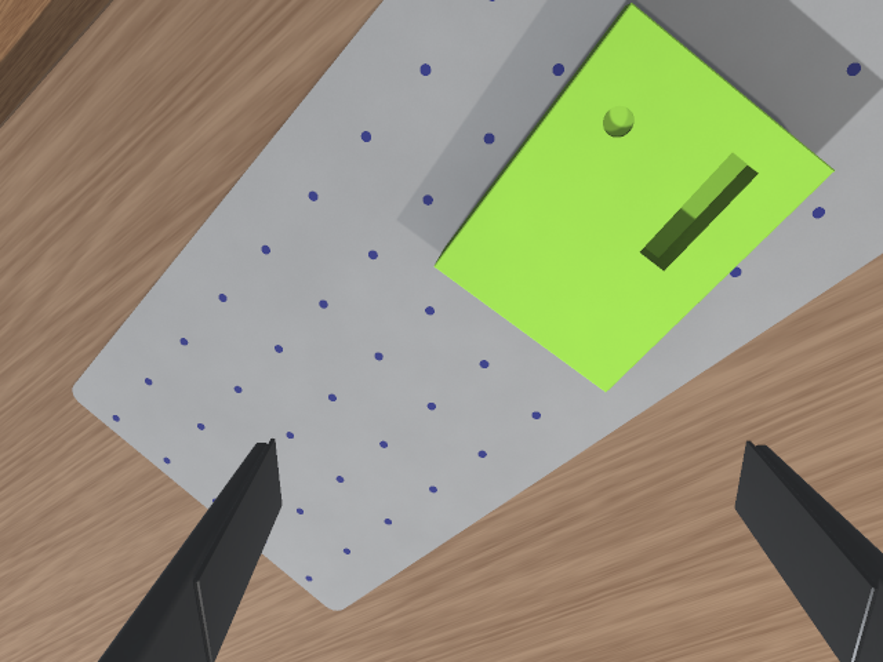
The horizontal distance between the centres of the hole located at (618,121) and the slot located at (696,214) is 5 centimetres.
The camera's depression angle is 63 degrees.
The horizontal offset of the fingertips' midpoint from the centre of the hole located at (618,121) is 5 centimetres.
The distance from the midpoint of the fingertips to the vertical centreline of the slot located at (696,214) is 6 centimetres.
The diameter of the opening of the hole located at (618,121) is 1 centimetre.
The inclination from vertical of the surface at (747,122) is 90 degrees.
